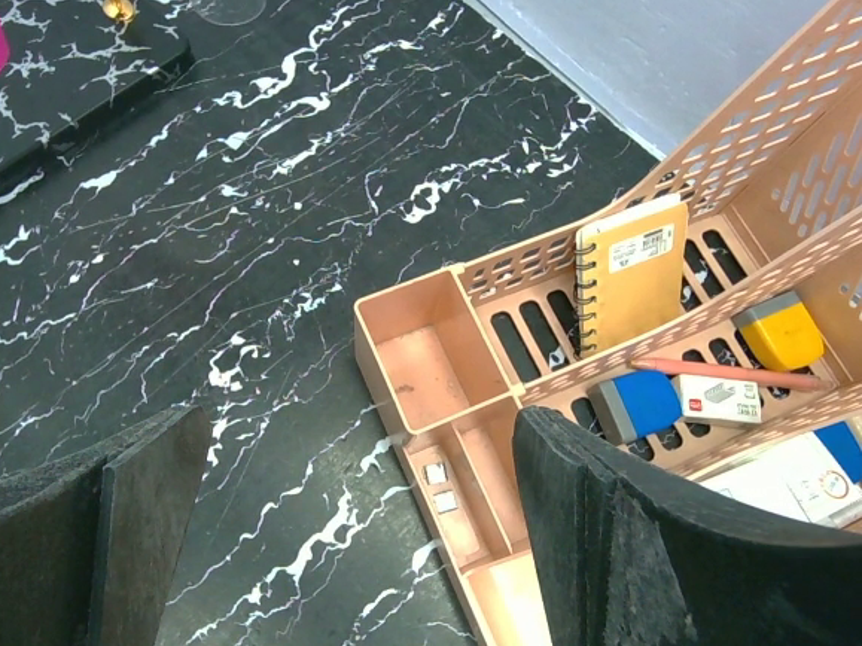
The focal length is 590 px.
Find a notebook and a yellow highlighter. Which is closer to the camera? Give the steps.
Notebook: pixel (629, 249), depth ≈ 37.1 cm
Yellow highlighter: pixel (780, 334), depth ≈ 41.1 cm
Compare the depths: 37.1 < 41.1
Answer: notebook
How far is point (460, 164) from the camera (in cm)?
47.6
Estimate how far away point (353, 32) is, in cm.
51.6
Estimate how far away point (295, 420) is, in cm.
40.0
